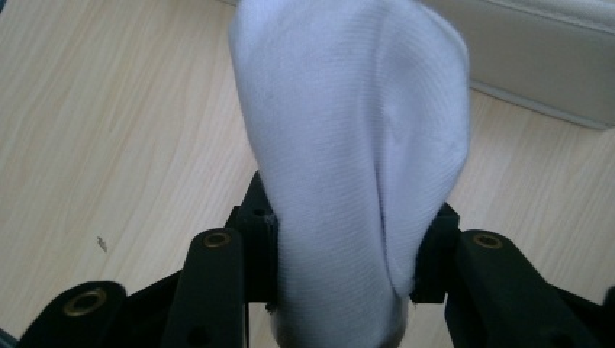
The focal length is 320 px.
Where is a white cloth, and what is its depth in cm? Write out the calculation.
Position in the image: (351, 65)
Opposite edges: (261, 174), (457, 174)
Size in the image = 457 − 261 = 196 px
Real size ≈ 4.7 cm
Distance = focal length × real size / size in the image = 320 × 4.7 / 196 = 7.7 cm
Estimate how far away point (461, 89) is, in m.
0.07
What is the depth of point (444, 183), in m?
0.07
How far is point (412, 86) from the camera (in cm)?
7.2
